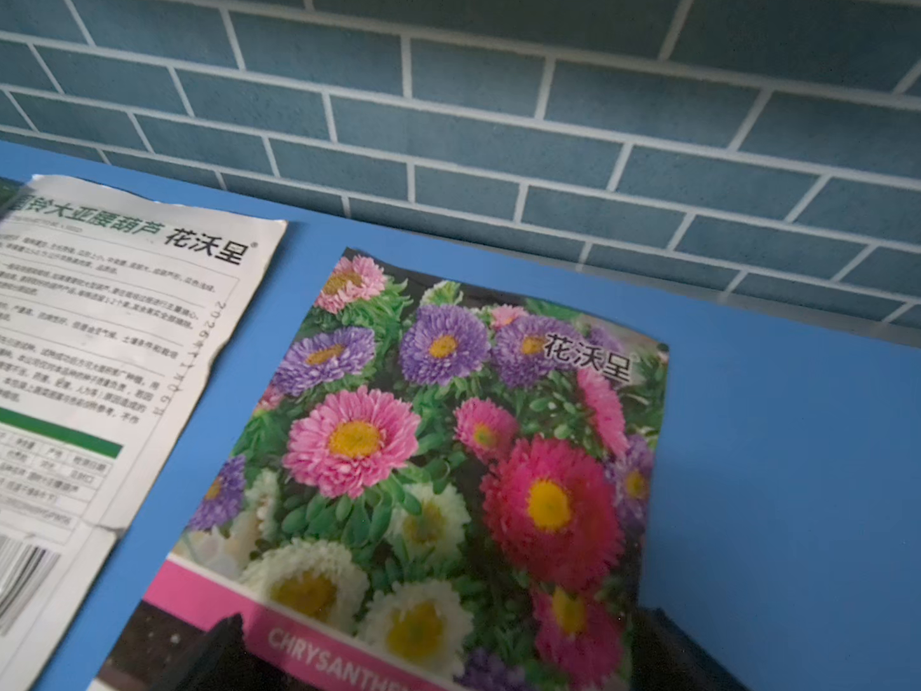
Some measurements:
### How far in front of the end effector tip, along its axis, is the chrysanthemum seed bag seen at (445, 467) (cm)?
The chrysanthemum seed bag seen at (445, 467) lies ahead of the gripper tips, along the gripper axis, by 3.4 centimetres.

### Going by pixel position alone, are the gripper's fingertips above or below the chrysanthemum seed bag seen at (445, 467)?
In the image, the gripper's fingertips are below the chrysanthemum seed bag seen at (445, 467).

